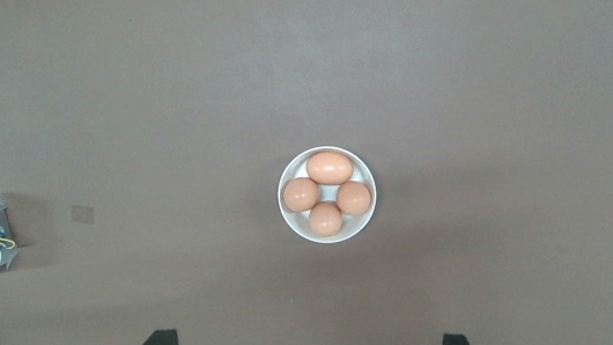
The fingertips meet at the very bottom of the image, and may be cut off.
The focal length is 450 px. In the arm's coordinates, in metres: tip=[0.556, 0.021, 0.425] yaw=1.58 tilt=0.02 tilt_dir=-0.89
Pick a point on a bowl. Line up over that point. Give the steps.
Bowl: pixel (327, 195)
Going straight down, the gripper lands at: (336, 186)
Error right in the image ≈ -0.011 m
Error up in the image ≈ -0.012 m
Image right, in the arm's axes = (cos(yaw), sin(yaw)) = (cos(1.58), sin(1.58)) = (-0.009, 1.000)
Image up, in the arm's axes = (-sin(yaw), cos(yaw)) = (-1.000, -0.009)
Move = error right × image right + error up × image up = -0.011 × (-0.009, 1.000) + (-0.012) × (-1.000, -0.009) = (0.012, -0.011) m
New position = tip + move = (0.556, 0.021) + (0.012, -0.011) = (0.568, 0.010) m
Length of the move = √(0.012² + (-0.011)²) = 0.016 m
Lined up before the move (within 0.02 m)? 0.016 < 0.02, so yes
